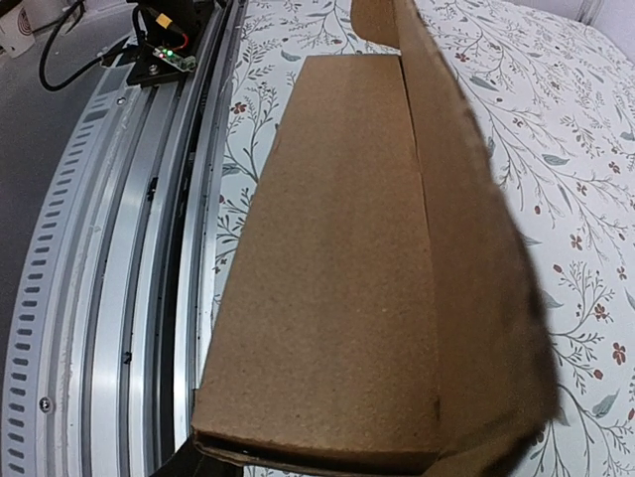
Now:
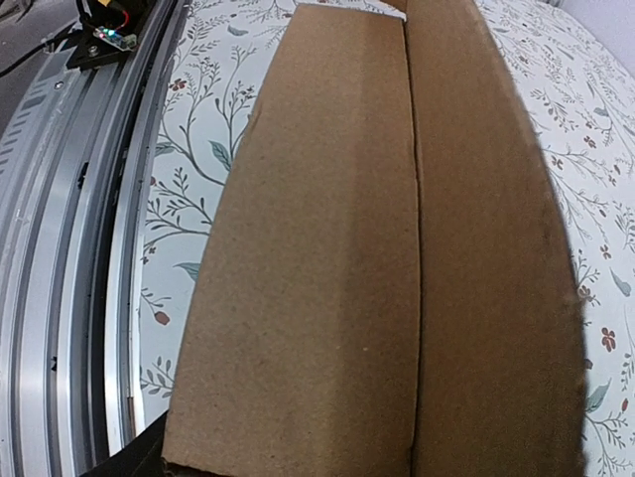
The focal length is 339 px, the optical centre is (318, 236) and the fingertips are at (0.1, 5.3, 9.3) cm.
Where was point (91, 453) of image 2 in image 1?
[157, 439]
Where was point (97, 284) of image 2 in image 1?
[168, 289]
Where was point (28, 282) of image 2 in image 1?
[101, 285]
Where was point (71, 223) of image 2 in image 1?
[144, 232]
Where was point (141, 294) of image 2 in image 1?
[213, 299]
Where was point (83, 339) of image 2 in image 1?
[155, 337]
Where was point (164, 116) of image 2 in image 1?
[228, 138]
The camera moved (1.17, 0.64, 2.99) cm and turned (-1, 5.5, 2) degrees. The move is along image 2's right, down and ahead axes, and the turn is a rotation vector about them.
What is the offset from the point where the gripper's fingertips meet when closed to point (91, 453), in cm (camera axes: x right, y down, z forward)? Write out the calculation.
Match in image 1: (157, 439)
Lens distortion: too large to triangulate
Estimated depth ≈ 12.1 cm
Right of the camera ≈ -11.6 cm
Down from the camera ≈ 11.1 cm
From the fingertips = (right, down, depth) − fingertips = (-11.6, 11.1, 12.1) − (0.1, 5.3, 9.3) = (-11.7, 5.8, 2.8) cm
Between the fingers? no
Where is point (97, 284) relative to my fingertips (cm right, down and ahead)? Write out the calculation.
Match in image 1: (168, 289)
Lens distortion: too large to triangulate
Estimated depth ≈ 16.5 cm
Right of the camera ≈ -12.7 cm
Down from the camera ≈ 2.8 cm
From the fingertips = (right, down, depth) − fingertips = (-12.7, 2.8, 16.5) − (0.1, 5.3, 9.3) = (-12.8, -2.5, 7.2) cm
Between the fingers? no
